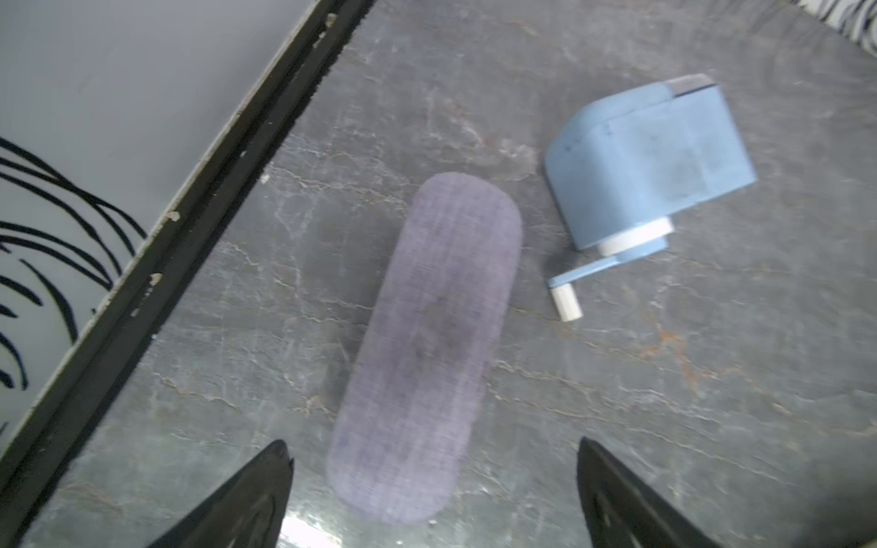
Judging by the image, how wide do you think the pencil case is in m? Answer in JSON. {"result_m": 0.058}
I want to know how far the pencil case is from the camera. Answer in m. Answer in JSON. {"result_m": 0.140}
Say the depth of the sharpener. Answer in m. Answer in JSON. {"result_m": 0.147}
